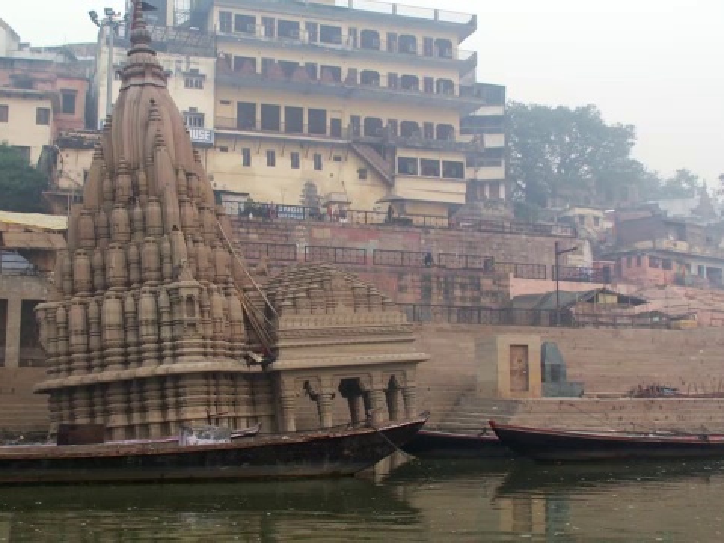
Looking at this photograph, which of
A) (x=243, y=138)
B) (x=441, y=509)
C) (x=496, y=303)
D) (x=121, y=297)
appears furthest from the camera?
(x=243, y=138)

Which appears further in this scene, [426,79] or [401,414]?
[426,79]

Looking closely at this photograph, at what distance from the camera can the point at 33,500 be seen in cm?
1514

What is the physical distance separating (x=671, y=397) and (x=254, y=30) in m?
30.8

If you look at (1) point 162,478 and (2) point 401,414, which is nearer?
(1) point 162,478

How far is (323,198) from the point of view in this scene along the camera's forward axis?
152 feet

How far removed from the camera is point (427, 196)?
48.5 m

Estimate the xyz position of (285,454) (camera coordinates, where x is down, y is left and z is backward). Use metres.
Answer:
(3.16, 1.31, -17.12)

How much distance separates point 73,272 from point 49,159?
840 inches

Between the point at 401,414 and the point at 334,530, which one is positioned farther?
the point at 401,414

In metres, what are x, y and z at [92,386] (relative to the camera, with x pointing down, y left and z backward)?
(2.32, 5.42, -19.98)

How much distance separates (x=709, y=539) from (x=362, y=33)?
43.6 m

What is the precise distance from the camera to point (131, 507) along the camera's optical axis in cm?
1421

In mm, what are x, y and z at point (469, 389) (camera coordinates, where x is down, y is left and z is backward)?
(3390, -3088, -28463)

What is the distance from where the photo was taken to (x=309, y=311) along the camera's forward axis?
20169mm

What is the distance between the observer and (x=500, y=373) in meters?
26.2

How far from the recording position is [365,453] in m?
17.7

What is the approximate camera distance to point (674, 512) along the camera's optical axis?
14.2 meters

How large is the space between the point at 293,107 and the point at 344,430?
33189 mm

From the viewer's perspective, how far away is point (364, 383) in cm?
2038

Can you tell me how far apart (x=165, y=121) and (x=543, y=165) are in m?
47.1

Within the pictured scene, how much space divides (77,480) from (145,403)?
9.34 ft

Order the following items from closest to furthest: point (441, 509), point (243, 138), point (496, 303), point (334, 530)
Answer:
point (334, 530)
point (441, 509)
point (496, 303)
point (243, 138)
